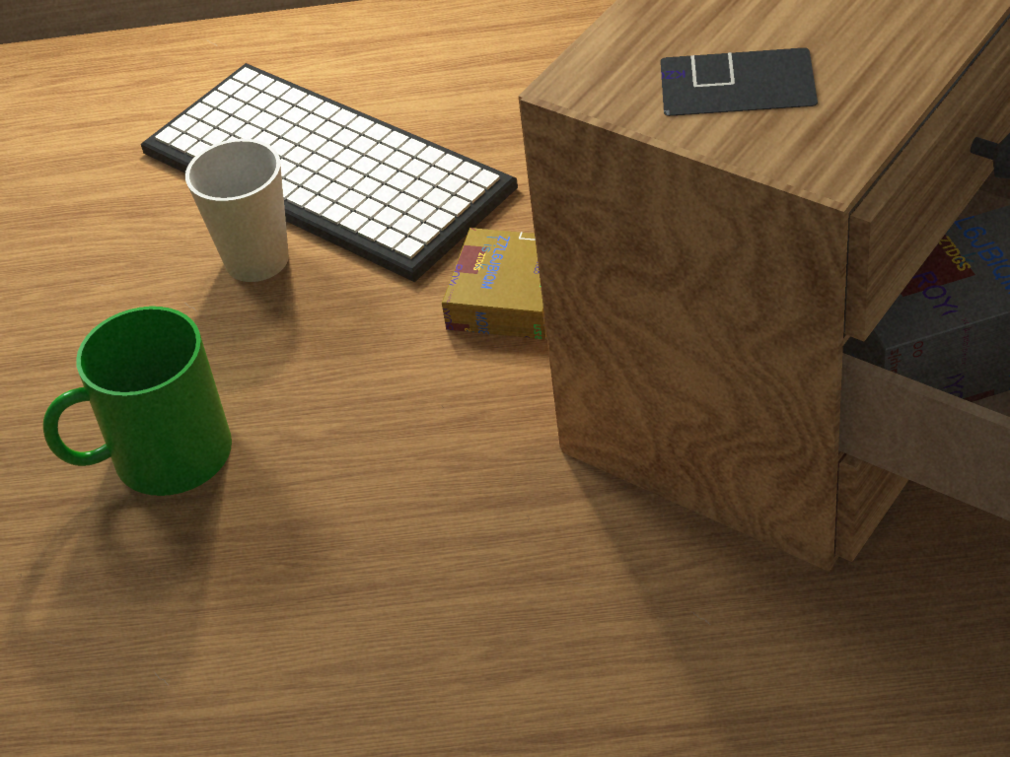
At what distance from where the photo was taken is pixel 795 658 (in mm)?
1148

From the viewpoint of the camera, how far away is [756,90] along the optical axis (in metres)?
1.051

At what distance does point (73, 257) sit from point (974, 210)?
0.702 metres

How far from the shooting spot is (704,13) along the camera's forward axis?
110.8 cm

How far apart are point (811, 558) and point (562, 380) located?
199 mm

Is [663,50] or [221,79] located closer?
[663,50]

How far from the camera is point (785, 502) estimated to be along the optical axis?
1.171 m

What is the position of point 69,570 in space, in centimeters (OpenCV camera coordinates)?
(-29.5, 13.0, 125.7)

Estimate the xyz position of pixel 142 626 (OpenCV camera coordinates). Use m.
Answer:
(-0.238, 0.163, 1.217)

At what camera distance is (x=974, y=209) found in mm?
1255

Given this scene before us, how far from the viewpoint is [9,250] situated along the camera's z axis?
58.94 inches

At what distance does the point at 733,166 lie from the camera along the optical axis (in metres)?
1.007

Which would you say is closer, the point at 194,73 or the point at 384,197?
the point at 384,197

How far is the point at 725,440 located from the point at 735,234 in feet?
0.583

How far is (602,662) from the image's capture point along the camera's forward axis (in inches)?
45.70

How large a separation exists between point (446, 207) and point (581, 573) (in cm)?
36.9

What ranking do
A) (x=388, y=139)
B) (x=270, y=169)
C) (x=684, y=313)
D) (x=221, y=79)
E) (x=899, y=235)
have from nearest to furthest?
(x=899, y=235) < (x=684, y=313) < (x=270, y=169) < (x=388, y=139) < (x=221, y=79)

